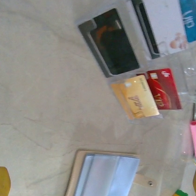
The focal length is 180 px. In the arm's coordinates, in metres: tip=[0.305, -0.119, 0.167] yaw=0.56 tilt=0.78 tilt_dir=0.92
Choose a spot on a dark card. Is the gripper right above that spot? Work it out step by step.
Dark card: pixel (114, 41)
Spot straight below the gripper: (7, 119)
Error right in the picture ≈ 0.124 m
Error up in the picture ≈ 0.088 m
Picture right, in the arm's axes = (cos(yaw), sin(yaw)) = (cos(0.56), sin(0.56)) = (0.847, 0.531)
Picture up, in the arm's axes = (-sin(yaw), cos(yaw)) = (-0.531, 0.847)
Move = error right * picture right + error up * picture up = 0.124 * (0.847, 0.531) + 0.088 * (-0.531, 0.847) = (0.058, 0.140) m
New position = tip + move = (0.305, -0.119) + (0.058, 0.140) = (0.363, 0.021) m
Length of the move = sqrt(0.058^2 + 0.140^2) = 0.152 m
Lined up (within 0.02 m)? 0.152 >= 0.02, so no
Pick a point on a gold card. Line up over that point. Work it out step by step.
Gold card: pixel (137, 98)
Spot straight below the gripper: (7, 119)
Error right in the picture ≈ 0.186 m
Error up in the picture ≈ 0.007 m
Picture right, in the arm's axes = (cos(yaw), sin(yaw)) = (cos(0.56), sin(0.56)) = (0.847, 0.531)
Picture up, in the arm's axes = (-sin(yaw), cos(yaw)) = (-0.531, 0.847)
Move = error right * picture right + error up * picture up = 0.186 * (0.847, 0.531) + 0.007 * (-0.531, 0.847) = (0.154, 0.105) m
New position = tip + move = (0.305, -0.119) + (0.154, 0.105) = (0.459, -0.014) m
Length of the move = sqrt(0.154^2 + 0.105^2) = 0.186 m
Lined up to begin with (within 0.02 m)? 0.186 >= 0.02, so no
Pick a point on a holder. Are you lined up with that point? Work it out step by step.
Holder: pixel (102, 183)
Spot straight below the gripper: (7, 119)
Error right in the picture ≈ 0.133 m
Error up in the picture ≈ -0.136 m
Picture right, in the arm's axes = (cos(yaw), sin(yaw)) = (cos(0.56), sin(0.56)) = (0.847, 0.531)
Picture up, in the arm's axes = (-sin(yaw), cos(yaw)) = (-0.531, 0.847)
Move = error right * picture right + error up * picture up = 0.133 * (0.847, 0.531) + (-0.136) * (-0.531, 0.847) = (0.185, -0.045) m
New position = tip + move = (0.305, -0.119) + (0.185, -0.045) = (0.490, -0.164) m
Length of the move = sqrt(0.185^2 + (-0.045)^2) = 0.190 m
Lined up (within 0.02 m)? 0.190 >= 0.02, so no
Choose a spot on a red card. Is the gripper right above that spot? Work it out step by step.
Red card: pixel (165, 87)
Spot straight below the gripper: (7, 119)
Error right in the picture ≈ 0.211 m
Error up in the picture ≈ 0.025 m
Picture right, in the arm's axes = (cos(yaw), sin(yaw)) = (cos(0.56), sin(0.56)) = (0.847, 0.531)
Picture up, in the arm's axes = (-sin(yaw), cos(yaw)) = (-0.531, 0.847)
Move = error right * picture right + error up * picture up = 0.211 * (0.847, 0.531) + 0.025 * (-0.531, 0.847) = (0.165, 0.133) m
New position = tip + move = (0.305, -0.119) + (0.165, 0.133) = (0.470, 0.014) m
Length of the move = sqrt(0.165^2 + 0.133^2) = 0.212 m
Lined up (within 0.02 m)? 0.212 >= 0.02, so no
